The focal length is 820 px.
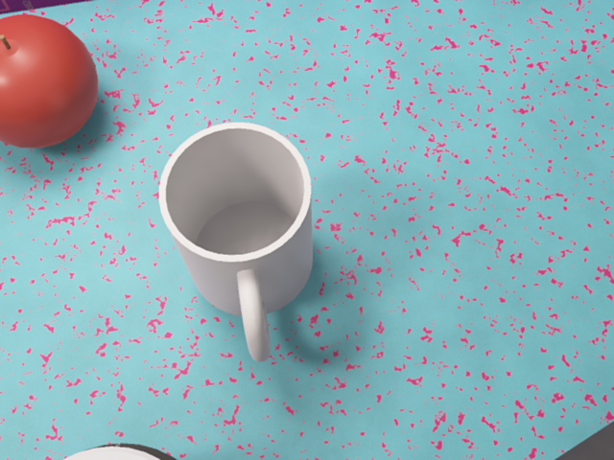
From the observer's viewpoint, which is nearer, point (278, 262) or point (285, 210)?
point (278, 262)

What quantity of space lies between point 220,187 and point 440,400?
0.167 meters

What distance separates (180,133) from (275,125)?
58 millimetres

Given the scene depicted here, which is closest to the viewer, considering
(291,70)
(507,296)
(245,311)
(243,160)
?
(245,311)

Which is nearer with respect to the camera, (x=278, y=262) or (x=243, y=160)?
(x=278, y=262)

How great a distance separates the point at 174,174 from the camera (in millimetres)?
398

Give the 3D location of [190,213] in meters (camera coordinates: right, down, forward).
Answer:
(-0.063, -0.009, 0.446)

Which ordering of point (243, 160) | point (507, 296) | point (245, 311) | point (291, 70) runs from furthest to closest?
point (291, 70), point (507, 296), point (243, 160), point (245, 311)

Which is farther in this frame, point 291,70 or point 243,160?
point 291,70

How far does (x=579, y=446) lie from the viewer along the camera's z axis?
41.2 cm

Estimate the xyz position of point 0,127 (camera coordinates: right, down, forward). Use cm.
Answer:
(-17.0, -5.7, 45.6)

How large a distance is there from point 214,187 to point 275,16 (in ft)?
0.477

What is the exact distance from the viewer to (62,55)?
453 mm

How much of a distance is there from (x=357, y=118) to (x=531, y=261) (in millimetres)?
135

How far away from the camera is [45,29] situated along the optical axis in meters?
0.456

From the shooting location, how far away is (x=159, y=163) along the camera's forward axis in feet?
1.632

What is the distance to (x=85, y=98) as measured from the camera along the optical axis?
1.534 ft

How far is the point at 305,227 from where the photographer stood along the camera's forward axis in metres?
0.394

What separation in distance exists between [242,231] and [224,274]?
86mm

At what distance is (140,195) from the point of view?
49.0 cm

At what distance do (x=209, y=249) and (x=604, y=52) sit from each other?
0.278m

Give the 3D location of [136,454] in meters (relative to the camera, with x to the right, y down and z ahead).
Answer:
(-0.070, 0.093, 0.339)

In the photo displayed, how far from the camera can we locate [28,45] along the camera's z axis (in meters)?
0.447
